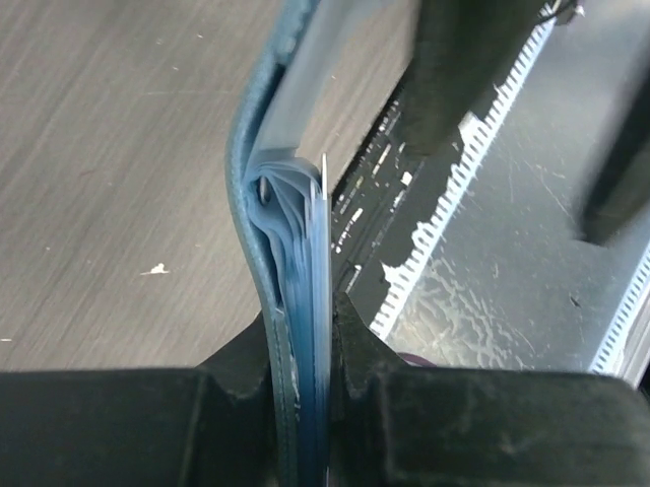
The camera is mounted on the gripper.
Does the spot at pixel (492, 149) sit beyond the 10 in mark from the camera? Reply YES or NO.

YES

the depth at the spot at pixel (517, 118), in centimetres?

The depth is 51.4 cm.

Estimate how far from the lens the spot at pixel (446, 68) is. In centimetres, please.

Looks like 9.6 cm.

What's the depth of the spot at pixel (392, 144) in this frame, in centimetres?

It's roughly 44.8 cm from the lens.

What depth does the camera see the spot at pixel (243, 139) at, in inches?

I'd say 3.0 in.

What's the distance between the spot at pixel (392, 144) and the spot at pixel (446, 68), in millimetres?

360 mm or so.

